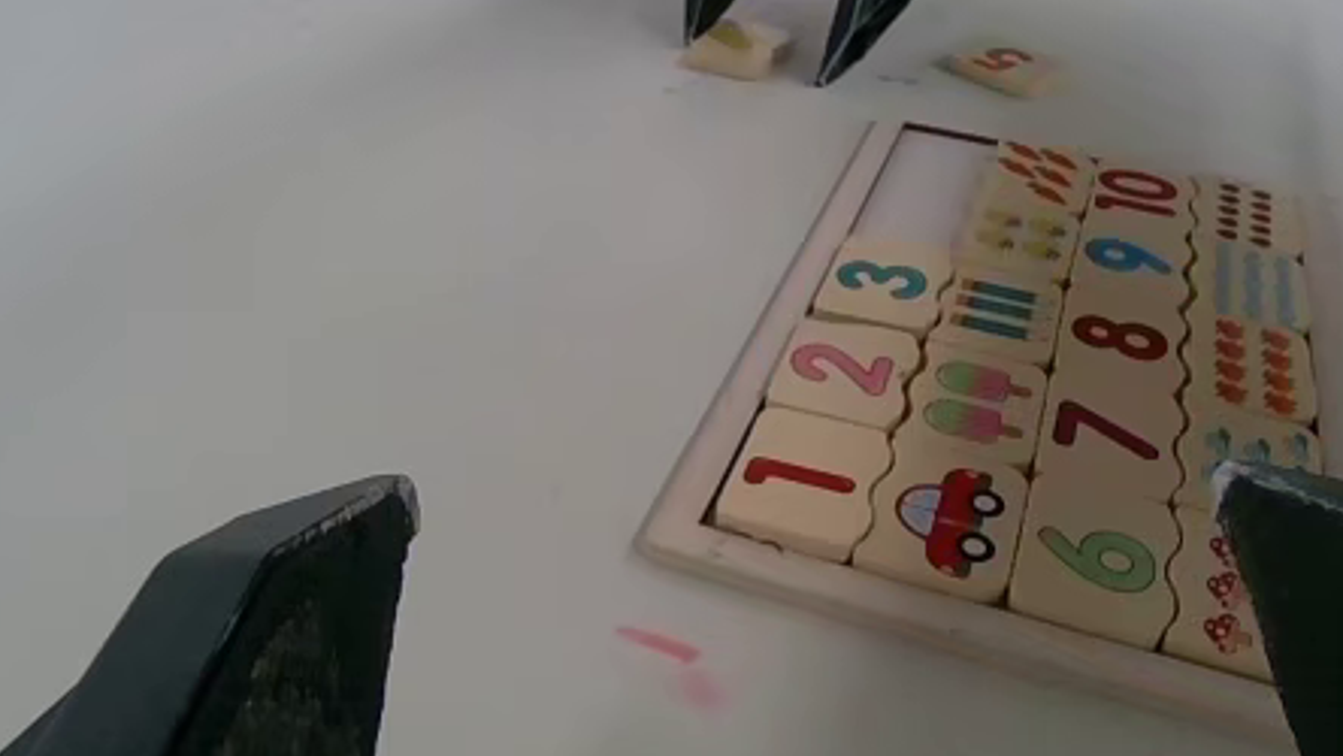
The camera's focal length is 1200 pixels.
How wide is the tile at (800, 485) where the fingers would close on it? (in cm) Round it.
3
